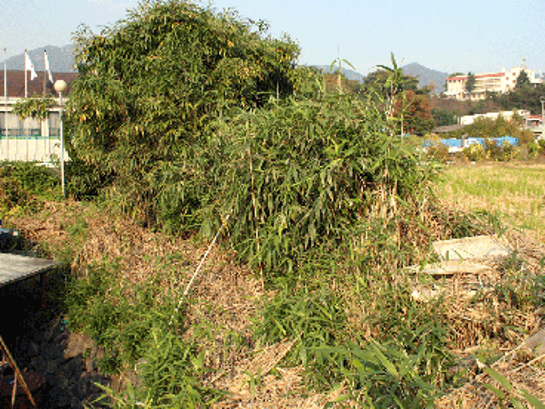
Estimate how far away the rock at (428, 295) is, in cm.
505.9
